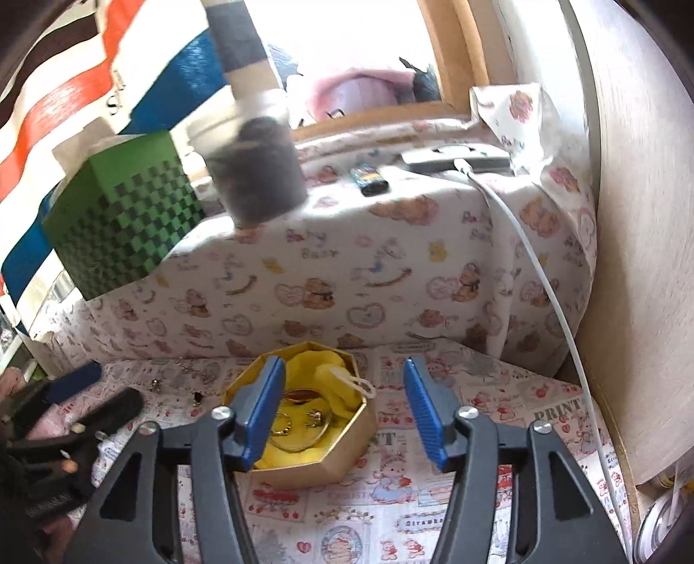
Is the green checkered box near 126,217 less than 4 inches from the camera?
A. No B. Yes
A

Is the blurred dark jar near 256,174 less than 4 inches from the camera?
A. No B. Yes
A

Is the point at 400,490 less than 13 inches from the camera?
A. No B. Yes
B

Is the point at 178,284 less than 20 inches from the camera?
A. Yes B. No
A

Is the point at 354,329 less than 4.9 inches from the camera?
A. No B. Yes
A

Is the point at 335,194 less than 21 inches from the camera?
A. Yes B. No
A

